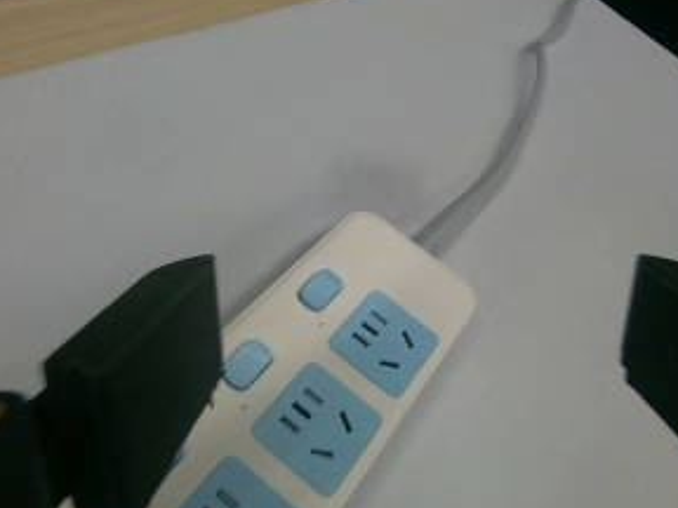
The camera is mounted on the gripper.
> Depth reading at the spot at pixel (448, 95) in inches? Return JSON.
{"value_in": 13.5}
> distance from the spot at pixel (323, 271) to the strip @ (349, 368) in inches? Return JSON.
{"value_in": 1.6}
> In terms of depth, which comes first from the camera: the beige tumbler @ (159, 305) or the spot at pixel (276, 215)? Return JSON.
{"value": null}
